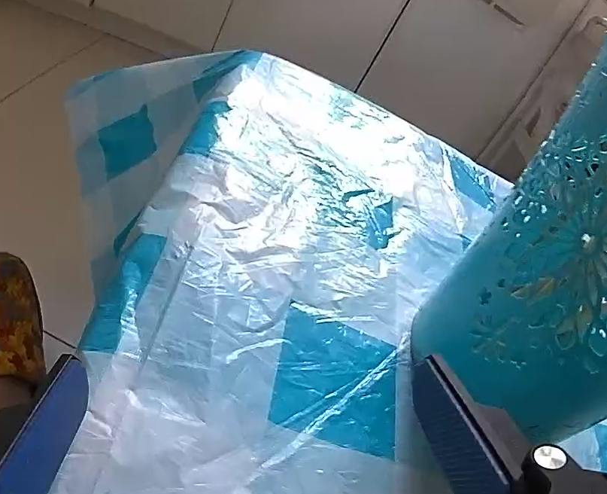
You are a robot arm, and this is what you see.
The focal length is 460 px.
**Question:** Is the camera more than 44 centimeters away from the spot at pixel <256, 73>? True or false?
**Answer:** false

**Question:** Depth-wise, the spot at pixel <541, 489> or the spot at pixel <193, 312>: which comes first?
**Answer:** It looks like the spot at pixel <541, 489> is nearer.

**Question:** How long would a straight line from the spot at pixel <193, 312> to the spot at pixel <541, 489> be? Give it in centimetres. Roughly is fine.
**Answer:** roughly 13 centimeters

**Question:** If I'm looking through this camera, how far away is the spot at pixel <546, 413>? Give it in centimetres. Roughly is fine.
**Answer:** Depth: 16 centimeters.

**Question:** is the spot at pixel <344, 394> closer than 7.4 centimeters to the camera
True or false?
**Answer:** false

